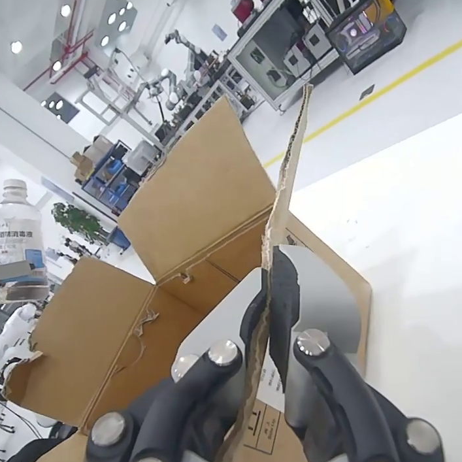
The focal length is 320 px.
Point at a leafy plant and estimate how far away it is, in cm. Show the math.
Pixel: (82, 224)
Endpoints: (53, 207), (107, 237)
Apparent span = √((107 - 53)² + (237 - 207)²) = 62 px
Actual span ≈ 116.7 cm
Depth = focal length × actual span / apparent span = 320 × 116.7 / 62 = 602.3 cm
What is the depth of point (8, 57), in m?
5.041
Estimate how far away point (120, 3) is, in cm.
539.9
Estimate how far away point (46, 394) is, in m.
0.366
